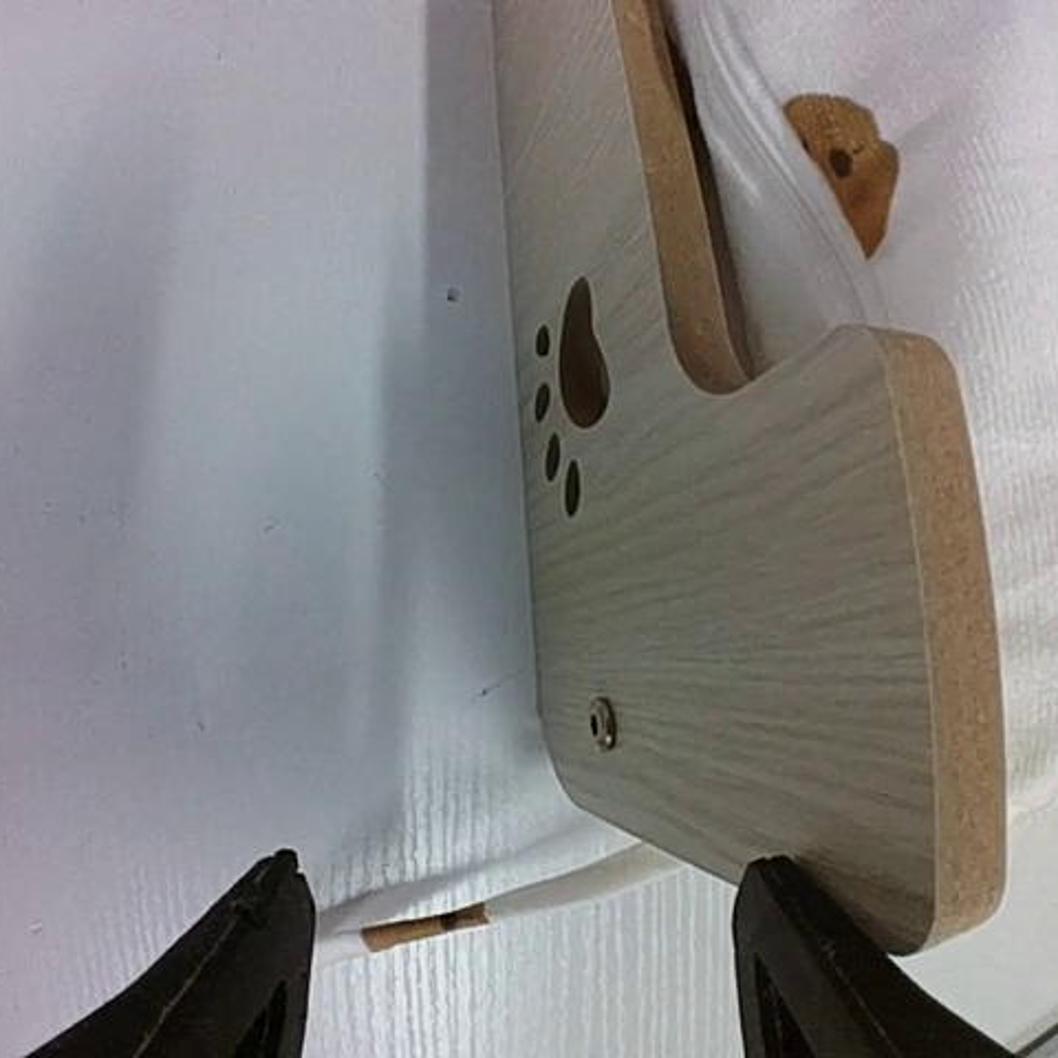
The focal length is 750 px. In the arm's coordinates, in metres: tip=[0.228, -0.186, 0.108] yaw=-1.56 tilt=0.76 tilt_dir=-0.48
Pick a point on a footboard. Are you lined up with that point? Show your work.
Footboard: pixel (774, 596)
Where the gripper would land if lowered vertically: (370, 793)
Gap right in the image: about 0.026 m
Gap up in the image: about 0.042 m
Image right, in the arm's axes = (cos(yaw), sin(yaw)) = (cos(-1.56), sin(-1.56)) = (0.011, -1.000)
Image up, in the arm's axes = (-sin(yaw), cos(yaw)) = (1.000, 0.011)
Move = gap right * image right + gap up * image up = 0.026 * (0.011, -1.000) + 0.042 * (1.000, 0.011) = (0.042, -0.026) m
Target = tip + move = (0.228, -0.186) + (0.042, -0.026) = (0.270, -0.212) m
Distance to move = sqrt(0.042^2 + (-0.026)^2) = 0.049 m
Lined up (within 0.02 m)? 0.049 >= 0.02, so no
